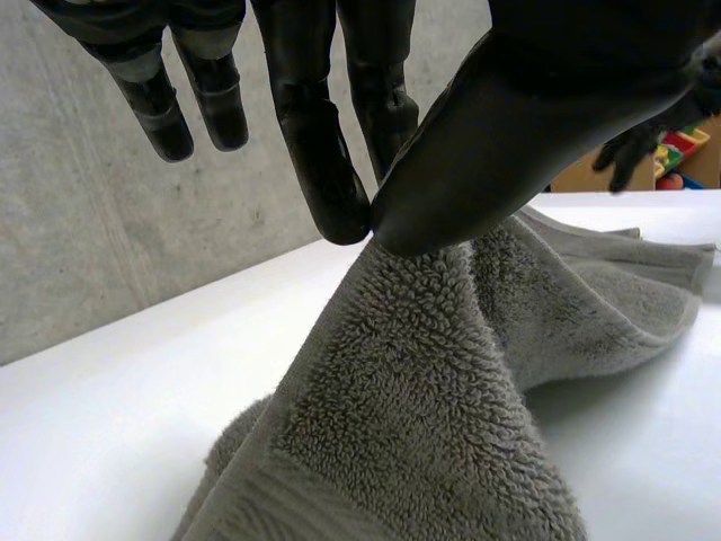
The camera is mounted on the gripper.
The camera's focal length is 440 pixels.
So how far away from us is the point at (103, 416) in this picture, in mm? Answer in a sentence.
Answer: The estimated depth of the point at (103, 416) from the camera is 362 mm.
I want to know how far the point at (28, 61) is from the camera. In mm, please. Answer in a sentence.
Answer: In camera coordinates, the point at (28, 61) has a depth of 519 mm.
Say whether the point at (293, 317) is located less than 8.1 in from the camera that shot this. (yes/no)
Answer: No.
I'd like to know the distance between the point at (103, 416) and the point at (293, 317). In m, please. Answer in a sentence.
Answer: The straight-line distance between the point at (103, 416) and the point at (293, 317) is 0.197 m.
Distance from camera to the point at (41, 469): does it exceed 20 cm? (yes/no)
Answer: Yes.
